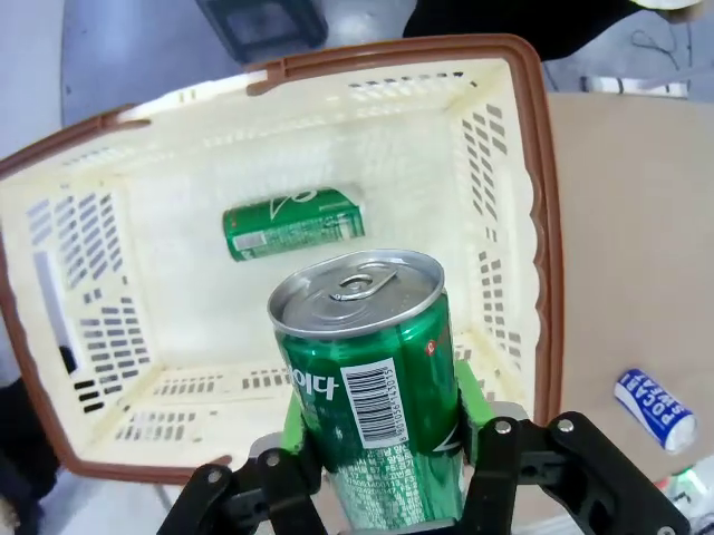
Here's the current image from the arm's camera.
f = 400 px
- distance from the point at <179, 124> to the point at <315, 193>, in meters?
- 0.164 m
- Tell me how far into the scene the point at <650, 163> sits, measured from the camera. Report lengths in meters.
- 0.380 m
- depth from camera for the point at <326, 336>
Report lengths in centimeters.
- 9.6 cm
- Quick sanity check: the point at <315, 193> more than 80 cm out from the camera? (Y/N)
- N
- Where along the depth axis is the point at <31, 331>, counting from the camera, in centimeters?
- 24.0 cm
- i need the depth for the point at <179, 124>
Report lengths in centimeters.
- 24.0 cm
